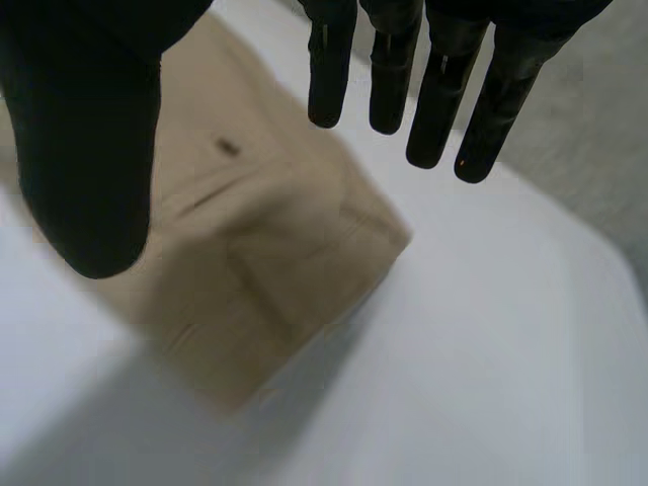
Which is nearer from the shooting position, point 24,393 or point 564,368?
point 24,393

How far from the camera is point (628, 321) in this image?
1.718ft

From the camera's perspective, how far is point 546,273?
1.654 ft

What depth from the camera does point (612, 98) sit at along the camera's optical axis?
0.579m

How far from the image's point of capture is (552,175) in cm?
65.8

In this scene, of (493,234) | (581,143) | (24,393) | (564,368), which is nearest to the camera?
(24,393)

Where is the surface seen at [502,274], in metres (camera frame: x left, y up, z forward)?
(-0.216, -0.042, 0.470)

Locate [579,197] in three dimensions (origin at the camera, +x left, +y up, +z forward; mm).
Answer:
(-429, 69, 655)

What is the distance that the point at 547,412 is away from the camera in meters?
0.374

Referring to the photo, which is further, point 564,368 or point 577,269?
point 577,269

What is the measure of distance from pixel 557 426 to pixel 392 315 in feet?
0.609

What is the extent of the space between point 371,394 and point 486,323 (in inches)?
6.78

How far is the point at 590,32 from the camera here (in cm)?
55.7

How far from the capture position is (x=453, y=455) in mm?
305

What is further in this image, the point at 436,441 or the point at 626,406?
the point at 626,406

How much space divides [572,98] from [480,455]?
1.786 feet

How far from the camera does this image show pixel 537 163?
25.97 inches

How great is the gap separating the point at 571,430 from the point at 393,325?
0.198 metres

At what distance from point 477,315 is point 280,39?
48.8 cm

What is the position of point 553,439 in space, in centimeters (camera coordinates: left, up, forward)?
(-20.8, -17.9, 35.2)

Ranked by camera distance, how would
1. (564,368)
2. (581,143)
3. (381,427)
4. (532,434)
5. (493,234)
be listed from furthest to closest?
1. (581,143)
2. (493,234)
3. (564,368)
4. (532,434)
5. (381,427)

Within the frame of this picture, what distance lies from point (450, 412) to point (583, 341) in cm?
23.6

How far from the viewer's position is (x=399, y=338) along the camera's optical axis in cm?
34.9
